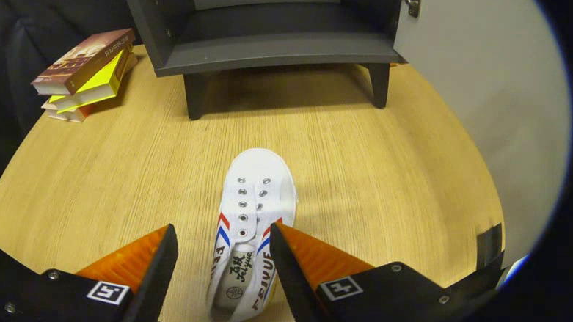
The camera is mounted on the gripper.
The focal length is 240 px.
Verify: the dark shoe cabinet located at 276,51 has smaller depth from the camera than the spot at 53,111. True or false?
true
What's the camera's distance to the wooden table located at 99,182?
approximately 11.2in
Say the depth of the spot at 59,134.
approximately 12.8in
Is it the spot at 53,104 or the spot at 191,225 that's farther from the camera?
the spot at 53,104
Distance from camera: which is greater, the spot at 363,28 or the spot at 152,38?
the spot at 363,28
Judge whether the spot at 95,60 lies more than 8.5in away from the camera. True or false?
true
